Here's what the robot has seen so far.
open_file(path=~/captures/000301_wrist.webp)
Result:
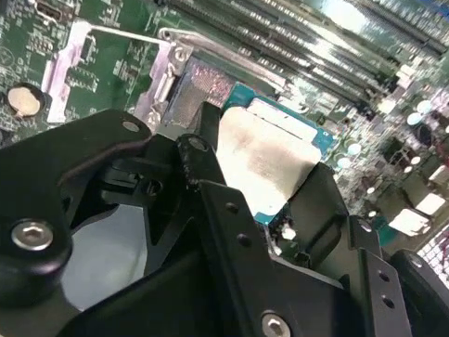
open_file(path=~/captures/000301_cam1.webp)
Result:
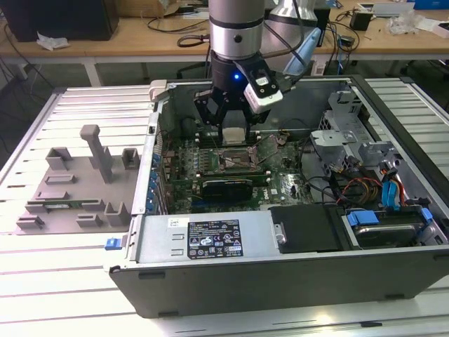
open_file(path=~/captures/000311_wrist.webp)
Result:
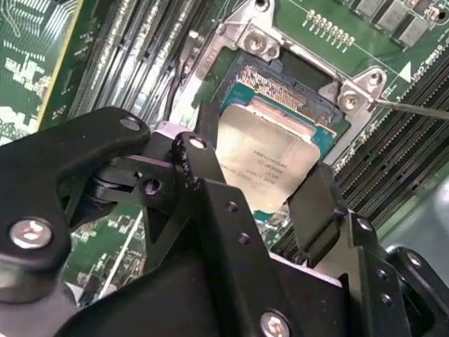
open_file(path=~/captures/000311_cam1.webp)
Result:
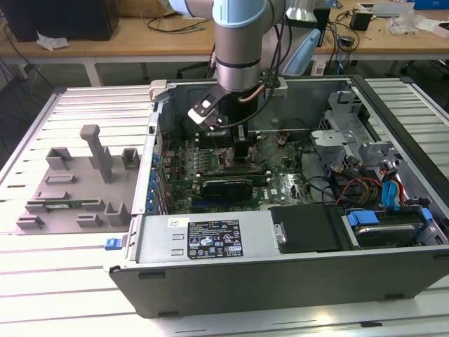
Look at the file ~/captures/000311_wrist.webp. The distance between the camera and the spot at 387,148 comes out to 16.6 centimetres.
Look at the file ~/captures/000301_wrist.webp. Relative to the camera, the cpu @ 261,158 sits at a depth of 14.0 centimetres.
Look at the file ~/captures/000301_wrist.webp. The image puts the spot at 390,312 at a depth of 8.1 centimetres.
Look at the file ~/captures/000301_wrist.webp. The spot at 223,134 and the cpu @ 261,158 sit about 1.8 centimetres from each other.
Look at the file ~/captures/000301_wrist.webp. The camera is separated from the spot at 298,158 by 14.3 centimetres.
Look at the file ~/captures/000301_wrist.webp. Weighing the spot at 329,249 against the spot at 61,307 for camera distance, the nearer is the spot at 61,307.
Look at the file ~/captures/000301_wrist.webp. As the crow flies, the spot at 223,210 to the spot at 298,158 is 6.6 centimetres.
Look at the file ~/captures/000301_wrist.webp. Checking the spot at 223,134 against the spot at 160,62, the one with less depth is the spot at 223,134.
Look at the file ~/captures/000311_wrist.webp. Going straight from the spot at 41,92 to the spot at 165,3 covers 6.8 centimetres.
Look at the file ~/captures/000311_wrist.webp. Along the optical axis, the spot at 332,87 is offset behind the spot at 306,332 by 7.9 centimetres.
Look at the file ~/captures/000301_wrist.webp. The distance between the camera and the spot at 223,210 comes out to 8.5 centimetres.
